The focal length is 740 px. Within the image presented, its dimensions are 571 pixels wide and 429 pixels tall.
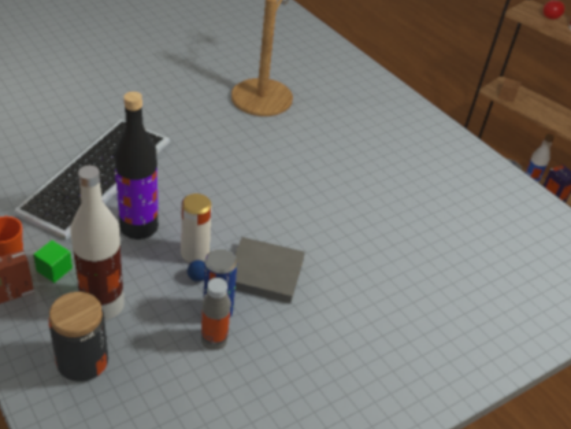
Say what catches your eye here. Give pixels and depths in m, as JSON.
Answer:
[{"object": "cube", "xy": [52, 261], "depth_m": 1.267}, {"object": "bottle", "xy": [215, 315], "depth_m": 1.165}, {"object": "jar", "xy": [78, 336], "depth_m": 1.074}]

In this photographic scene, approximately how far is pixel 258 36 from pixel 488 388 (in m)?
1.130

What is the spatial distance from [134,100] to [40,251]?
1.063 feet

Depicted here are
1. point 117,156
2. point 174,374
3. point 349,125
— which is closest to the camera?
point 174,374

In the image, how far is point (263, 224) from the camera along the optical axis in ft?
4.784

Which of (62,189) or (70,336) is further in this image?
(62,189)

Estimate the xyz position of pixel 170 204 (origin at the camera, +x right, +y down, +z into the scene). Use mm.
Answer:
(-231, -19, 1471)

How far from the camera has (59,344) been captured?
1.088 metres

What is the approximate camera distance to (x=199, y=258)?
1.350 meters

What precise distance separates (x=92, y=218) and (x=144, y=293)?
9.47 inches

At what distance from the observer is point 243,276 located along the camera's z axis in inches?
52.10

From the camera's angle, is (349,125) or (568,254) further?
(349,125)

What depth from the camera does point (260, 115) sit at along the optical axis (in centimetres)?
171.1

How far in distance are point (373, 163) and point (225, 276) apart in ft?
1.855

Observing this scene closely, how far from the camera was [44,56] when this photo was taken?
5.962ft

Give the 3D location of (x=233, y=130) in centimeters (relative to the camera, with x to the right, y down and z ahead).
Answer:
(-11.8, -18.8, 166.7)

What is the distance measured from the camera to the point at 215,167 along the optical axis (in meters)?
1.568

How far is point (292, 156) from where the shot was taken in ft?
5.314
